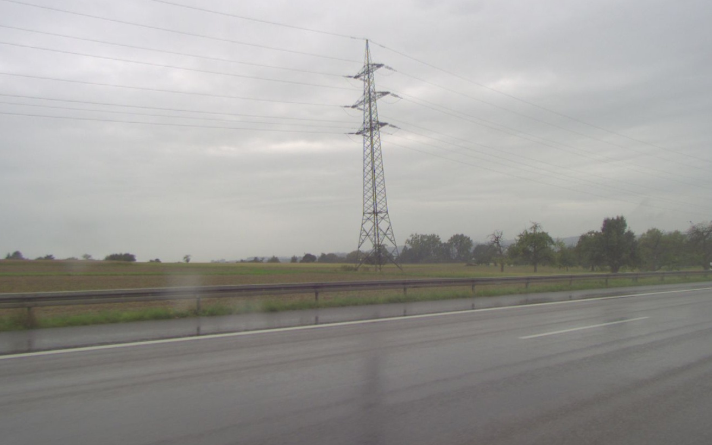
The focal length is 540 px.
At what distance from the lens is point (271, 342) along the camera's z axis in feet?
30.3

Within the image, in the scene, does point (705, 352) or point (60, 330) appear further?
point (60, 330)

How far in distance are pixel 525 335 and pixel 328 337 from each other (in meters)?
3.70

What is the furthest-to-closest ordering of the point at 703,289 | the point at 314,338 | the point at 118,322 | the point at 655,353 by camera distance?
1. the point at 703,289
2. the point at 118,322
3. the point at 314,338
4. the point at 655,353

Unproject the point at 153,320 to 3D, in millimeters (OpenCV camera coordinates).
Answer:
(-4715, 2204, 12381)

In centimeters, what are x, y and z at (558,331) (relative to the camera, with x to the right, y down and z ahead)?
(408, 211, 1084)

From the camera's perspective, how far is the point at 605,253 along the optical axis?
69954 millimetres

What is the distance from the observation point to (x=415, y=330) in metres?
10.7

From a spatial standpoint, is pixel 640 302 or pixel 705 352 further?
pixel 640 302

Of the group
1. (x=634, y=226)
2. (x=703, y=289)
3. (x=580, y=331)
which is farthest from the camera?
(x=634, y=226)

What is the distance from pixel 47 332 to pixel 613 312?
1365cm

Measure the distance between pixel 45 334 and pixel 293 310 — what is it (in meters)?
6.17

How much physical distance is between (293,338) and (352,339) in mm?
1070

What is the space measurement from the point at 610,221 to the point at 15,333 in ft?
237

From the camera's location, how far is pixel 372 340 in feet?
30.7

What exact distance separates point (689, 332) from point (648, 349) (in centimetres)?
251

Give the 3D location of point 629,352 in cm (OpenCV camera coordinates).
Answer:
(420, 192, 827)

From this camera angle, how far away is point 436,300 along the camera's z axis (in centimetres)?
1862

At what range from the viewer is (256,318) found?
12.6 meters

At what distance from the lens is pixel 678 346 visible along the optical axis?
8751 mm

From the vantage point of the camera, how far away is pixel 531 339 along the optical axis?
9.55 meters

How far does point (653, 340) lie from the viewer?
30.9 ft

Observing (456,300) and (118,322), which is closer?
(118,322)
